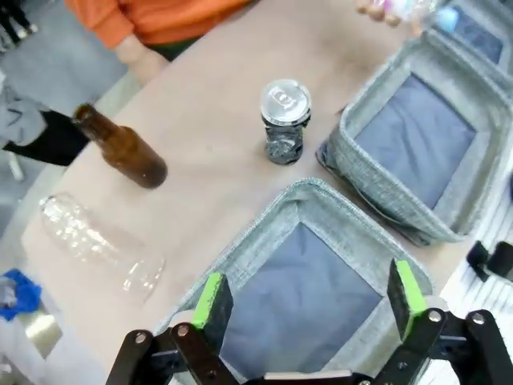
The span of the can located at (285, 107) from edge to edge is 4.9 cm.
